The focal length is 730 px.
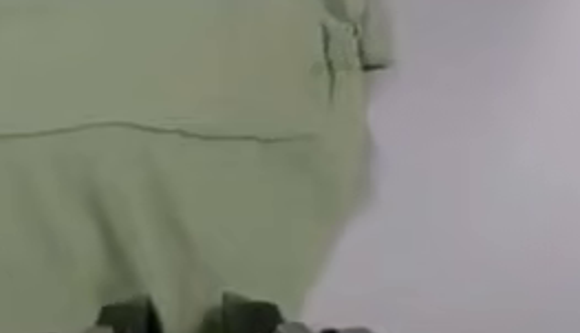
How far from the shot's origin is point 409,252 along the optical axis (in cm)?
28.5

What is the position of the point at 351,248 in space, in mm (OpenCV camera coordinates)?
(23, 32, 284)

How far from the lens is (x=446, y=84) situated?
0.40 m

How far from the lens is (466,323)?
260mm

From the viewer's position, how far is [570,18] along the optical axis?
48.3 cm

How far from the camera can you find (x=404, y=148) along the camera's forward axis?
342mm

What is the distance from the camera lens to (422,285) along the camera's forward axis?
0.892 ft

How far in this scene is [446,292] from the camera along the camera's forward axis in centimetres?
27.1

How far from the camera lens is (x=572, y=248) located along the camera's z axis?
0.30m

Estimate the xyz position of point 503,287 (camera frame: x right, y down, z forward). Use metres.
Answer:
(0.078, 0.045, 0.277)

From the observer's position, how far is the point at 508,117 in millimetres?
375

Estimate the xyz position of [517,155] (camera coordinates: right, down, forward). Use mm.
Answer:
(103, -5, 350)
